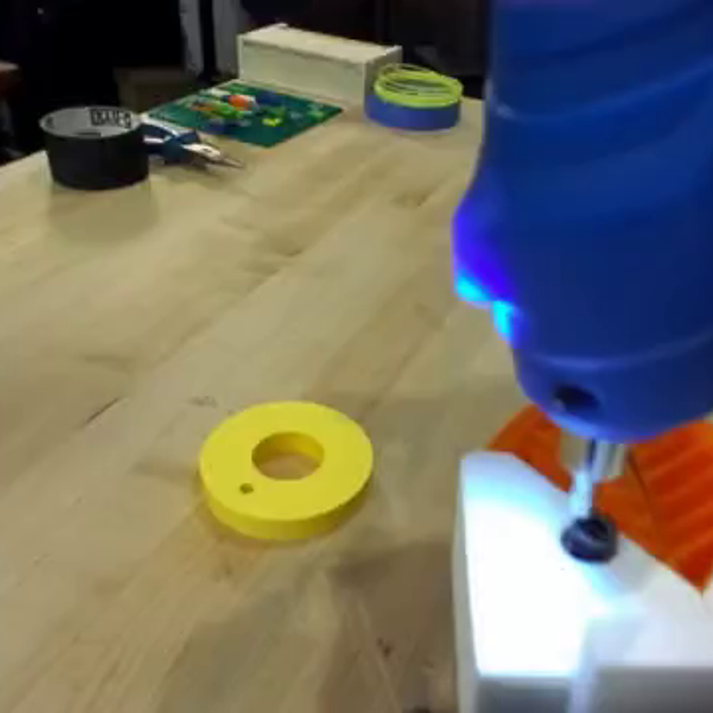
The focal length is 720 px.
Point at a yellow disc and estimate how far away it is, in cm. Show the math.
Position in the image: (268, 508)
Edges: (201, 471), (369, 471)
Span in the image = 369 - 201 = 168 px
True span ≈ 8.4 cm
Depth = focal length · true span / span in the image = 720 · 8.4 / 168 = 36.0 cm
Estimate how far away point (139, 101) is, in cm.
230.1
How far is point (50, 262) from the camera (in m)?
0.539
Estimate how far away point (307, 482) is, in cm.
36.1
